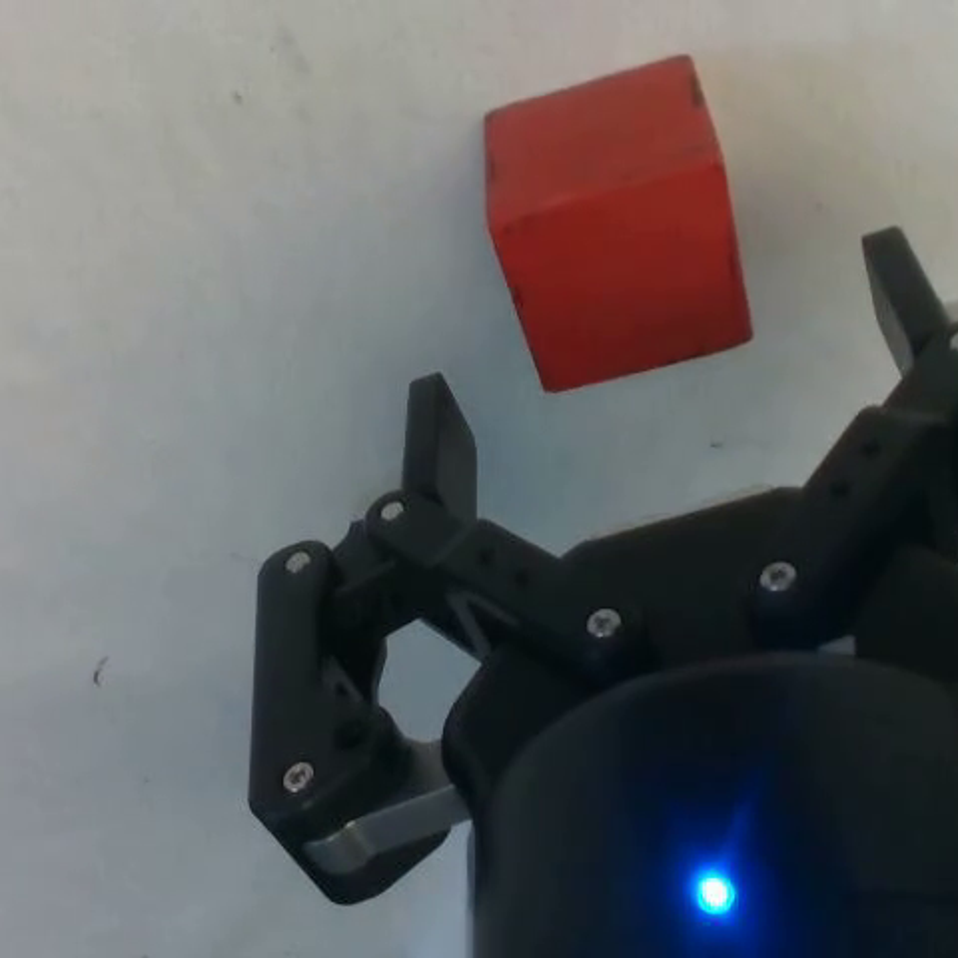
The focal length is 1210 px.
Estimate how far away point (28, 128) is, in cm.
28.6
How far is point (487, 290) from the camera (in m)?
0.320
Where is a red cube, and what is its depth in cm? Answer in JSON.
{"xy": [611, 210], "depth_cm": 24.9}
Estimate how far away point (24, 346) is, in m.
0.329
